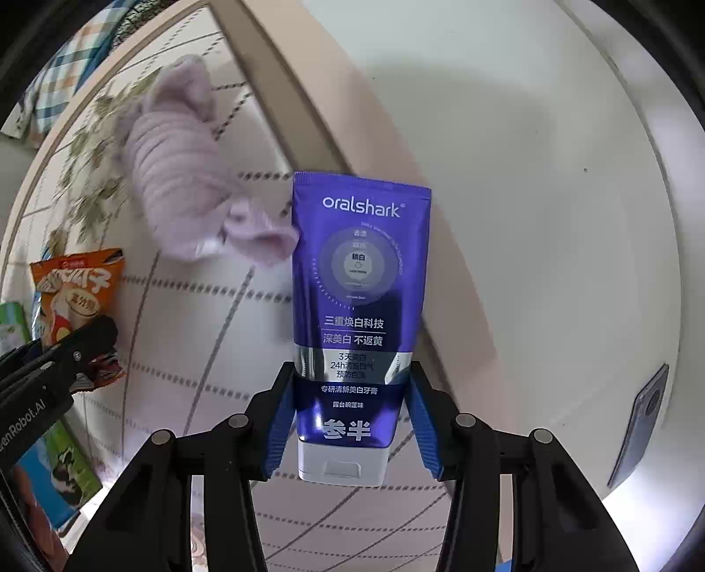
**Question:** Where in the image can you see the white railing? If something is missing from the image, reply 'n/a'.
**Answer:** n/a

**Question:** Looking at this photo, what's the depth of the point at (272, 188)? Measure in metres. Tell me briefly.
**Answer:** It's roughly 0.101 metres from the lens.

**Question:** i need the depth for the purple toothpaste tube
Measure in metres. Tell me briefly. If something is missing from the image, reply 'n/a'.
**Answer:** 0.092 metres.

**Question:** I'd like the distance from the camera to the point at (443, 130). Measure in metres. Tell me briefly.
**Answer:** Its depth is about 0.094 metres.

